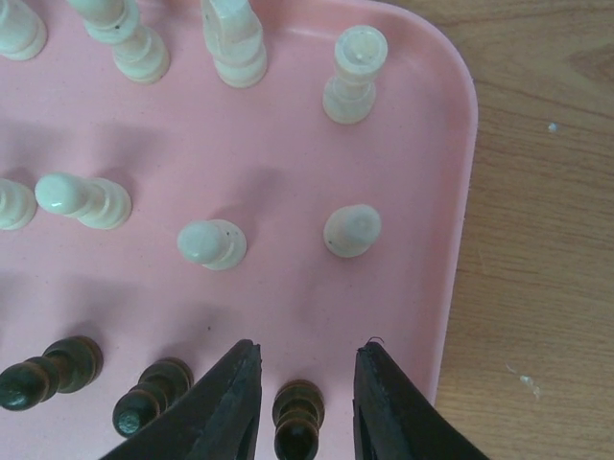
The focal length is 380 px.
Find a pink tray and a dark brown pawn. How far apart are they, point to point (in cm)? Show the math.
Pink tray: at (256, 158), depth ≈ 12.2 cm
Dark brown pawn: at (299, 402), depth ≈ 10.6 cm
Gap across the image ≈ 7.3 cm
Depth gap = 12.2 - 10.6 = 1.6 cm
Total distance = √(gap across the image² + depth gap²) = √(7.3² + 1.6²) = 7.5 cm
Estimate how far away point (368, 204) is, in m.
0.121
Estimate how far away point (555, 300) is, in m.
0.122
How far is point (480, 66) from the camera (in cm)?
12.9
